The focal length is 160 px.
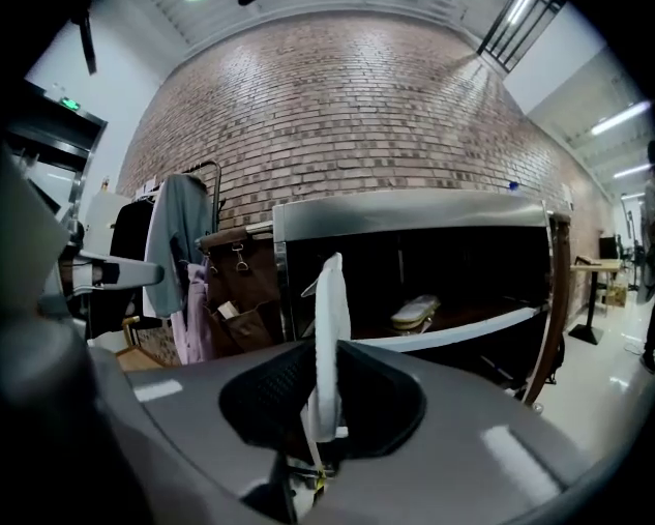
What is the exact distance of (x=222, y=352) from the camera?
0.34 m

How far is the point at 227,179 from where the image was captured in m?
0.81

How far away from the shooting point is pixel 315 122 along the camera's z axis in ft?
2.49

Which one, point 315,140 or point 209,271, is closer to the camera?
point 209,271

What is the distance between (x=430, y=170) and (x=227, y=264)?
1042 millimetres

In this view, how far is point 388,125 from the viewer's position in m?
0.72

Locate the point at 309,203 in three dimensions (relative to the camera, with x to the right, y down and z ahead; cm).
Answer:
(-3.3, -11.2, 28.4)

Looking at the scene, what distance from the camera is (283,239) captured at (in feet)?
0.96

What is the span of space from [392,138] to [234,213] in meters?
1.01

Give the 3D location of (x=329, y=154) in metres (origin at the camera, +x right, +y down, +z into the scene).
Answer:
(0.010, -0.587, 0.752)

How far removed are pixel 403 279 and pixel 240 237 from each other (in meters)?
0.62

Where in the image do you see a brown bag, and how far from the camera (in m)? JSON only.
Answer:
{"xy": [239, 292], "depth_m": 0.350}

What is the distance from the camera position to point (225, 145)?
2.652 ft

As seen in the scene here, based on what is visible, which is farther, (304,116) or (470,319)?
(304,116)

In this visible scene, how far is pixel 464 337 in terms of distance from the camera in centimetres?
26.8

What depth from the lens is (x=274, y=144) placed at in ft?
2.55

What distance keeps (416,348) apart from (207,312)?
49.0 cm

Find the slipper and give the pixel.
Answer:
(328, 328)

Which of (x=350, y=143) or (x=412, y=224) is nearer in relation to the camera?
(x=412, y=224)
